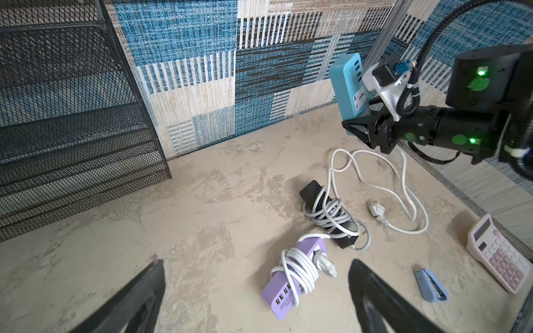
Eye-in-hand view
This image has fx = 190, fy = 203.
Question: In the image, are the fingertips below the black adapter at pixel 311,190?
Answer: yes

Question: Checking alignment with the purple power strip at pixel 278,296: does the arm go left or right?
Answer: right

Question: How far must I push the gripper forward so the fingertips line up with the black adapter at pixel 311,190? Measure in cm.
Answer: 31.9 cm

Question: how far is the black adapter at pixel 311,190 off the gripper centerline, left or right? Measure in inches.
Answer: right 5.2 in

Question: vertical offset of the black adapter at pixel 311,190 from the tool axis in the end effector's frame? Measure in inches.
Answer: down 7.0 in

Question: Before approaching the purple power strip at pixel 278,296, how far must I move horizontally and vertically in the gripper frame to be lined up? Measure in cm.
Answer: right 3.7 cm; down 26.1 cm

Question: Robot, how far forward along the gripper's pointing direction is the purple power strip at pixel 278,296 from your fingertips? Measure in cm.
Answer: 13.2 cm

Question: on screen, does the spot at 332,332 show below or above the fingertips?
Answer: below

